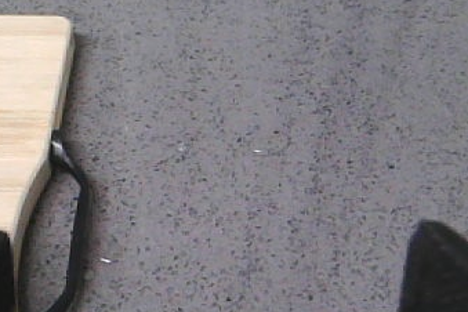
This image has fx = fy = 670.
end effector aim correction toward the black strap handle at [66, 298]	Left: 5.9 centimeters, then down: 10.4 centimeters
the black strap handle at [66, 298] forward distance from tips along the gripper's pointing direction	12.9 centimeters
